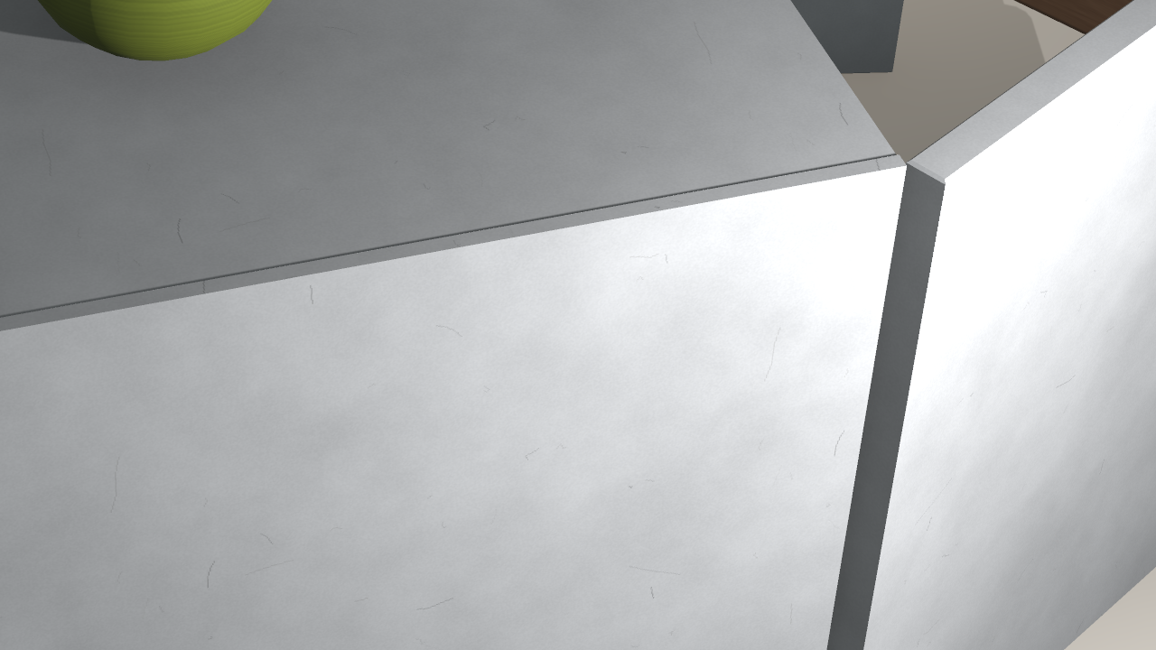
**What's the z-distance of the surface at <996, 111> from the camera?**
96.8 cm.

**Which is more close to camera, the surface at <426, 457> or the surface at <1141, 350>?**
The surface at <426, 457>.

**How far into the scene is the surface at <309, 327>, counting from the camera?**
90.5 cm.

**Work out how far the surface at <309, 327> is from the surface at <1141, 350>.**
34.7 cm.

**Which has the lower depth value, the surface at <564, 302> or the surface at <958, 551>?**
The surface at <564, 302>.

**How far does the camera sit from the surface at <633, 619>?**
103.3 cm.

